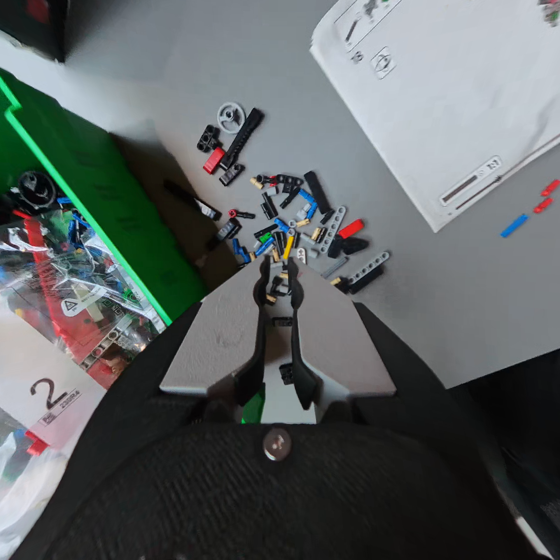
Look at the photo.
<question>Please give distance of the spot at (213, 317) from the green plastic bin at (91, 181). Measure in centimeters. A rough figure will do.</question>
<answer>Best guess: 13 centimetres.</answer>
<question>Which one is closer up, the spot at (363, 130) or the green plastic bin at (91, 181)?</question>
<answer>It looks like the green plastic bin at (91, 181) is nearer.</answer>
<question>Where along the depth axis is the spot at (439, 135), counting from the camera? Measure in centimeters. A rough figure will do.</question>
<answer>I'd say 20 centimetres.</answer>
<question>Which one's nearer, the spot at (213, 317) or the spot at (206, 278)?</question>
<answer>It looks like the spot at (213, 317) is nearer.</answer>
<question>Check whether the distance from the camera to the spot at (232, 53) is below 43 centimetres. (yes/no)</question>
<answer>Yes</answer>
